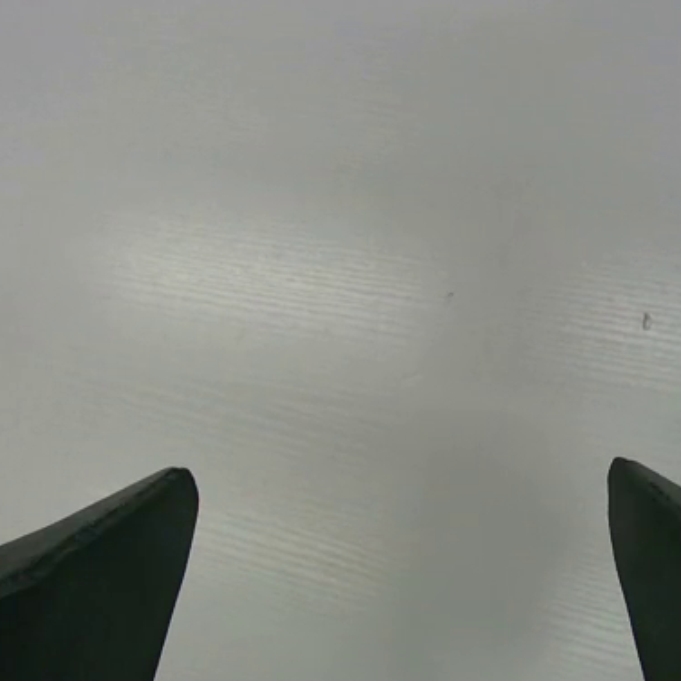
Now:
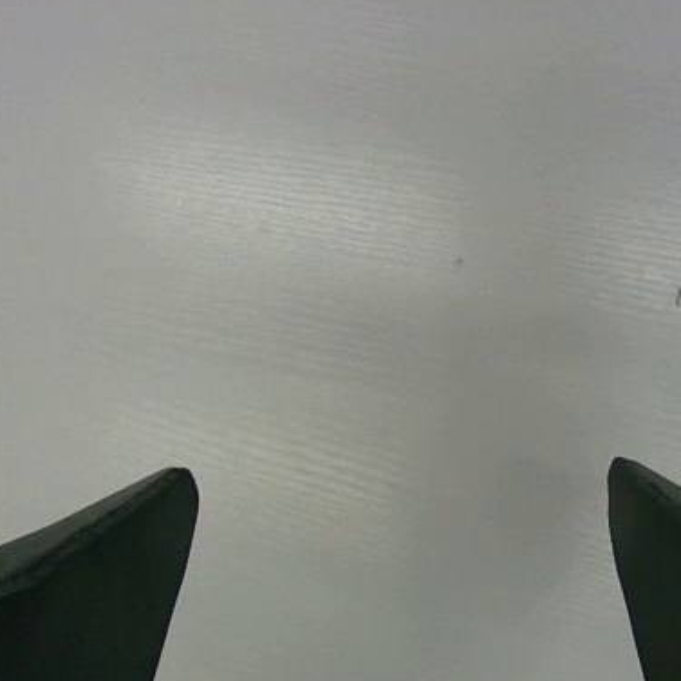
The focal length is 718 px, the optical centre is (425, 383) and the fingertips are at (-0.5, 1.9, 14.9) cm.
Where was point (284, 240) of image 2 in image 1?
[269, 303]
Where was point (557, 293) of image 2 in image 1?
[535, 323]
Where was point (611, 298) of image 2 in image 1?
[584, 323]
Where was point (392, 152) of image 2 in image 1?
[377, 224]
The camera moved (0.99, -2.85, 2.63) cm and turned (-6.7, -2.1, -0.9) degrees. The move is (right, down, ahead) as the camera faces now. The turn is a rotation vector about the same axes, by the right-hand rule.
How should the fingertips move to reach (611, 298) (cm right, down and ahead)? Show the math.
Match in image 1: (584, 323)
Lens distortion: small
Without the rotation = (584, 323) rotated by (6.7, 2.1, 0.9) degrees = (616, 239)
Shift in y = 239 - 298 = -59 px
Pixels from centre = 239 - 383 = -144 px
Depth = (focal length * move down - pixels from centre * move ahead) / shift = (718 * (-2.85) - (-144) * 2.63) / (-59) = (-2046.3 - (-378.72)) / (-59) = -1667.58 / (-59) = 28.3 cm
Right of the camera = (x - centre x) * depth / focal length = (611 - 425) * 28.3 / 718 = 7.3 cm
Down from the camera = (y - centre y) * depth / focal length = (298 - 383) * 28.3 / 718 = -3.4 cm
Offset = (right, down, depth) - fingertips = (7.3, -3.4, 28.3) - (-0.5, 1.9, 14.9) = (7.8, -5.3, 13.4) cm
If I closed now, would that point be between the fingertips? no
